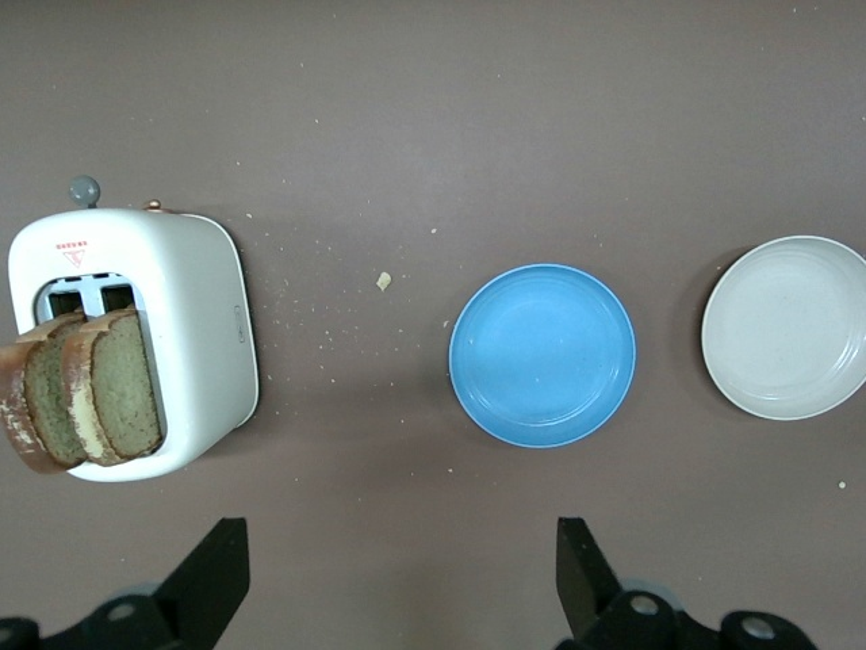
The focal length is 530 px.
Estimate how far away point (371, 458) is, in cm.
59.4
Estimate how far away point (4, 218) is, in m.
0.552
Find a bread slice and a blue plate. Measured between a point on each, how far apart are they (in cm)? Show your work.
Bread slice: at (106, 378), depth ≈ 36.2 cm
Blue plate: at (543, 355), depth ≈ 57.2 cm
Gap across the image ≈ 34.6 cm
Depth gap = 57.2 - 36.2 = 21.0 cm
Straight-line distance = √(gap across the image² + depth gap²) = √(34.6² + 21.0²) = 40.5 cm
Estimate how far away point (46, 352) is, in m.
0.368
